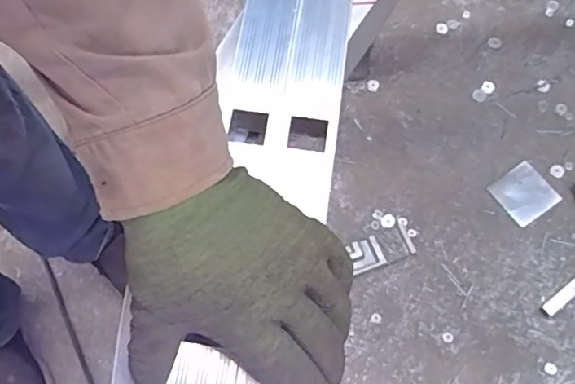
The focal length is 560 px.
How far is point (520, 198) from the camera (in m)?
1.08
